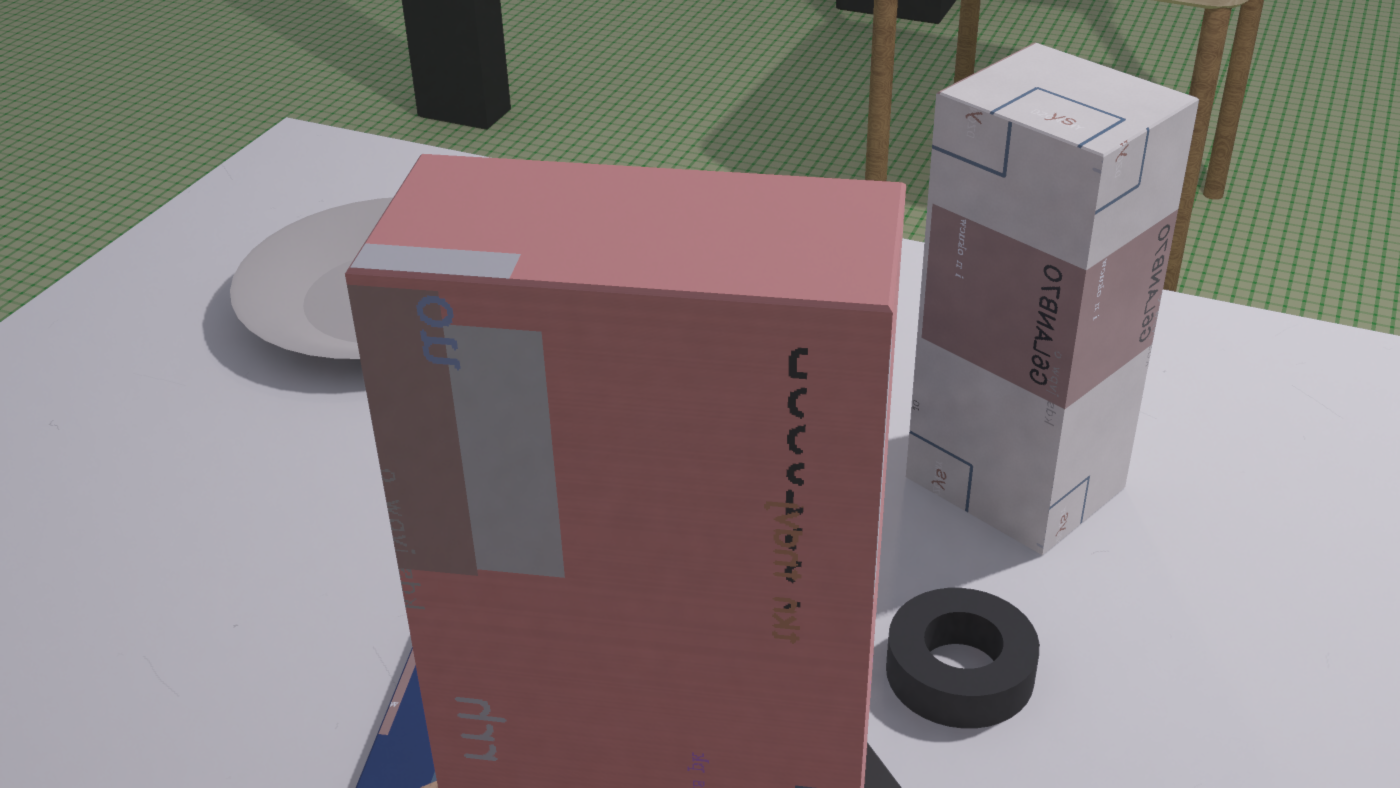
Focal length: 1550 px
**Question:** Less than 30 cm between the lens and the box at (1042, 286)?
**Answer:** No

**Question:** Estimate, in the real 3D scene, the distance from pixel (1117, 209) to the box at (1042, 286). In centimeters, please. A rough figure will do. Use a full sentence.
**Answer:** The estimated distance from the box at (1042, 286) to pixel (1117, 209) is 4 cm.

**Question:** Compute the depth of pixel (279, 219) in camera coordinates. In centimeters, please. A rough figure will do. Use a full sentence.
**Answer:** Pixel (279, 219) has a depth from the camera of 95 cm.

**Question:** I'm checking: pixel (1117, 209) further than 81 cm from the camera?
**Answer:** No

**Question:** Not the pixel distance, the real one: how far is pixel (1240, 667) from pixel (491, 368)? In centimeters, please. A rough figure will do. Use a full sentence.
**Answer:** The estimated distance from pixel (491, 368) to pixel (1240, 667) is 48 cm.

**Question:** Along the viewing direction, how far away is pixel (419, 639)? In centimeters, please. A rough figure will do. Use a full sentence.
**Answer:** The range from the camera to pixel (419, 639) is 30 cm.

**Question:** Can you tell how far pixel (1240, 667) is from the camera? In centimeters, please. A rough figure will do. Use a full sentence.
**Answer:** The distance between the lens and pixel (1240, 667) is 64 cm.

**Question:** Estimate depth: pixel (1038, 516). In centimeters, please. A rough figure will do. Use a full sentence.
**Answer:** Measured from the camera, pixel (1038, 516) is 69 cm away.

